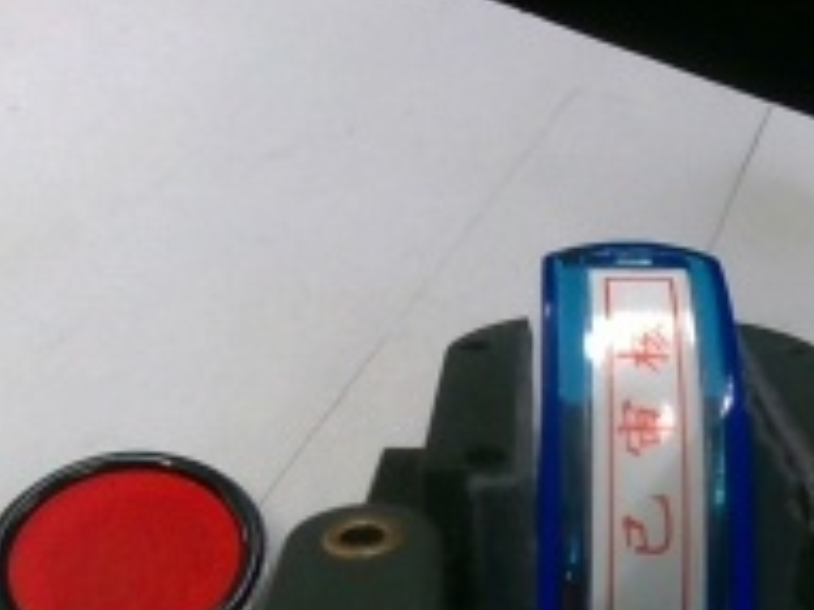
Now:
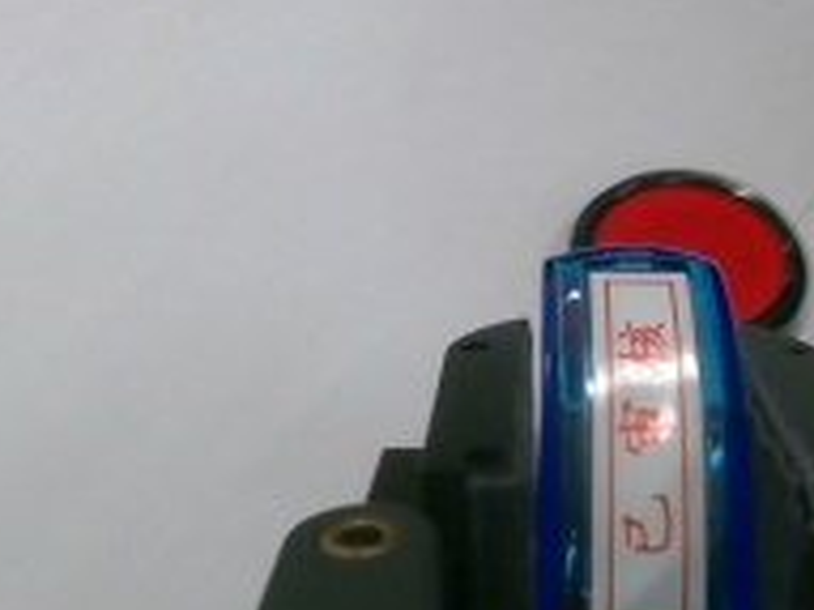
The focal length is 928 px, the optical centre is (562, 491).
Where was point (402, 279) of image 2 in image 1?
out of view
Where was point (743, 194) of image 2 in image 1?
[196, 472]
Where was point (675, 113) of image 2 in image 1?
[140, 376]
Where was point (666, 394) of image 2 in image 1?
moved
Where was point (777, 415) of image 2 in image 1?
on the gripper
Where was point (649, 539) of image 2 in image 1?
moved
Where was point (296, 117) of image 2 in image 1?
out of view
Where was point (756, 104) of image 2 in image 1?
[234, 357]
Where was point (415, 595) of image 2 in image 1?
on the gripper
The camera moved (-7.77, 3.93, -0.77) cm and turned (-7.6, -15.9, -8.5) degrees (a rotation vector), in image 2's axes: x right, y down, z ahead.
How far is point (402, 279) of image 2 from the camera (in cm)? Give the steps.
In image 1: out of view, so can't triangulate
Depth by eye: about 27.0 cm
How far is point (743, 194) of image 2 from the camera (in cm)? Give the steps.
In image 1: (196, 472)
Lens distortion: small
Without the rotation = (196, 472) rotated by (7.6, 15.9, 8.5) degrees = (482, 320)
Shift in x = 482 - 743 = -261 px
Pixels from centre = 482 - 562 = -80 px
Depth = (focal length * move right - pixels from centre * move ahead) / shift = (928 * (-7.77) - (-80) * (-0.77)) / (-261) = (-7210.56 - 61.6) / (-261) = -7272.16 / (-261) = 27.9 cm
